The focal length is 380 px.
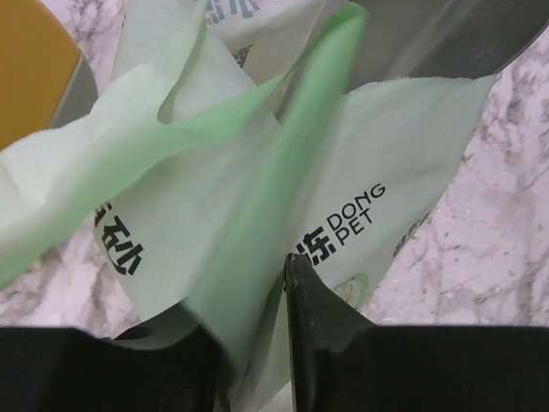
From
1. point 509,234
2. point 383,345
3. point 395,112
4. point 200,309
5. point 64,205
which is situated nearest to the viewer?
point 383,345

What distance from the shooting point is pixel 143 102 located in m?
0.126

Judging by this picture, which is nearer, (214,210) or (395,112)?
(214,210)

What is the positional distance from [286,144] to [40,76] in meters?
0.220

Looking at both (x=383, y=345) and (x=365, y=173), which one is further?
(x=365, y=173)

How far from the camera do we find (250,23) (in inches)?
6.96

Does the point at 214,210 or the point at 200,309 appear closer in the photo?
the point at 200,309

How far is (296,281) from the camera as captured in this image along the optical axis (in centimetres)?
11.0

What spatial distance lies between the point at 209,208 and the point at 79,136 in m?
0.047

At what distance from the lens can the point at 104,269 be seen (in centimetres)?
37.0

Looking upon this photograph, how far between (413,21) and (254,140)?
0.086 metres

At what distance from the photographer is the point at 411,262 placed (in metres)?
0.359

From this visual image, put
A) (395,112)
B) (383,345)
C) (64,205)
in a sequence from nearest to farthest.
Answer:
1. (383,345)
2. (64,205)
3. (395,112)

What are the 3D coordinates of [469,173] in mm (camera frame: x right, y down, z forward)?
(191, -32, 365)

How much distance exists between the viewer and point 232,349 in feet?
0.348

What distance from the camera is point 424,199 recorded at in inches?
6.80

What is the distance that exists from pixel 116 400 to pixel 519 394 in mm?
42

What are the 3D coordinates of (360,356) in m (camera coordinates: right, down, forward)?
(0.009, 0.015, 0.038)

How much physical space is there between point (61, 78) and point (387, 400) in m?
0.321

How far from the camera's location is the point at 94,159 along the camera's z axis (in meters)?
0.119

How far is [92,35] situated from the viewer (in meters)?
0.399

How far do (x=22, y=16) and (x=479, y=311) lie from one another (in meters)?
0.427

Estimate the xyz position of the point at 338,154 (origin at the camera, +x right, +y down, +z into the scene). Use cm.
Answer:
(2.6, -2.1, 15.5)
